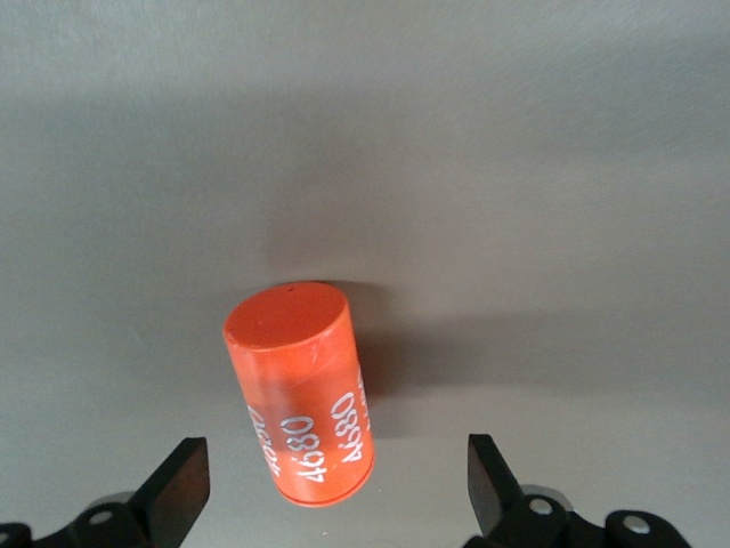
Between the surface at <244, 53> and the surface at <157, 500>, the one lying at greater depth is the surface at <244, 53>.
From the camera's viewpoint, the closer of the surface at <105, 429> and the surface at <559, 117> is the surface at <559, 117>.
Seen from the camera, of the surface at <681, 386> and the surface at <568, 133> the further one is the surface at <681, 386>.
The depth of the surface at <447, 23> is 0.131 m.
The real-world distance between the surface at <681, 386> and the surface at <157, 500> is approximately 0.202 m.
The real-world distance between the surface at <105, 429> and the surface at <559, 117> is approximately 0.250 m.
